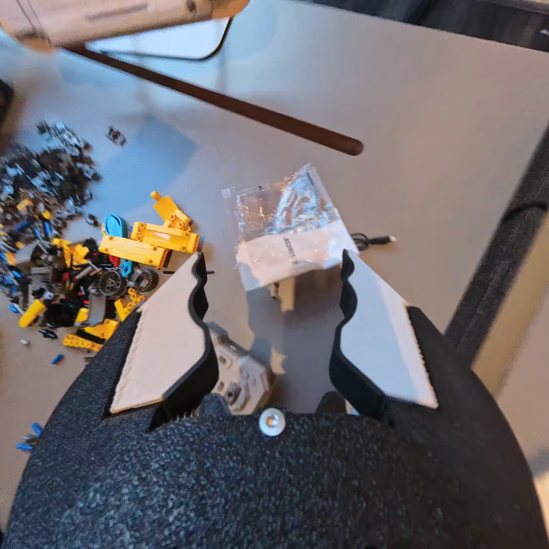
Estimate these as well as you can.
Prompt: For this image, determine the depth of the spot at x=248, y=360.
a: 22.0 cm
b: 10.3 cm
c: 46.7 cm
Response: a

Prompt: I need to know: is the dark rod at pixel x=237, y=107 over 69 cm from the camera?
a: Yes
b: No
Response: b

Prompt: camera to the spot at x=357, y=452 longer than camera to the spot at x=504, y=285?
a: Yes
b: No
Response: b

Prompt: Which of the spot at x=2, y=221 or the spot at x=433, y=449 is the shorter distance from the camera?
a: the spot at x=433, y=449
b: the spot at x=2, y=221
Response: a

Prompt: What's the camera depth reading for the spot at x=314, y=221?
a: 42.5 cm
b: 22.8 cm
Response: b

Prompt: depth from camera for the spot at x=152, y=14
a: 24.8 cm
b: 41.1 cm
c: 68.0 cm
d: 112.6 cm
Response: a

